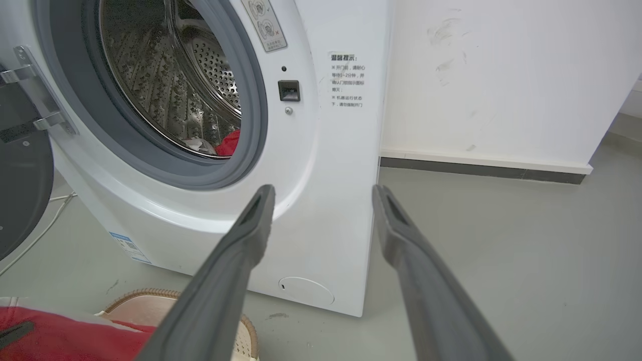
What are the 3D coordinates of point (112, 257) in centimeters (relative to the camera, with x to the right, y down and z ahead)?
(-60.6, 23.9, 70.7)

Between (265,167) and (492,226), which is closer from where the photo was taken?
(265,167)

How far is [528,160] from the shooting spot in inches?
31.45

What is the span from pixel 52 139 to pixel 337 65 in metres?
0.52

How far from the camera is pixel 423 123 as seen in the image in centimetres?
83.7

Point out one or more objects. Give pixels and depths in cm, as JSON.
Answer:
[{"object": "dark skirting", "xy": [481, 170], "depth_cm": 86.5}]

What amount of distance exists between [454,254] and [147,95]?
87.8 cm

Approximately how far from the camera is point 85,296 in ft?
2.02

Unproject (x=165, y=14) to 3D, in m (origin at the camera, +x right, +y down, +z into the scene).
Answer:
(-0.366, -0.389, 0.577)

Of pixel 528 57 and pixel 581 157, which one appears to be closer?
pixel 528 57

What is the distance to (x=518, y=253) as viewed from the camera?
618mm

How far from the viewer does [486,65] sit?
0.69m

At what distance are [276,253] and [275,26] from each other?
344 millimetres

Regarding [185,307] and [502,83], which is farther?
[502,83]

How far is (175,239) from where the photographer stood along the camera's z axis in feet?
1.65

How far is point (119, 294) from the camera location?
0.61m

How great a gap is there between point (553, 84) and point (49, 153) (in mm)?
1167

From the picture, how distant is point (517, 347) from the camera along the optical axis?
1.491 feet
